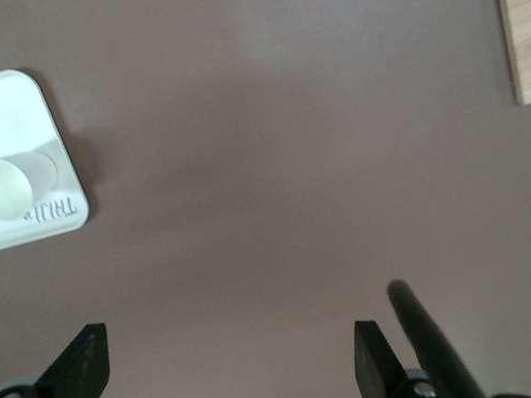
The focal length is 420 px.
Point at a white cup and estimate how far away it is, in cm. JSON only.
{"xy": [3, 187], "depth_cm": 50.9}
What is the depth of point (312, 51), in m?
0.504
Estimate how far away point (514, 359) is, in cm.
61.5
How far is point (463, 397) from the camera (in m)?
0.092
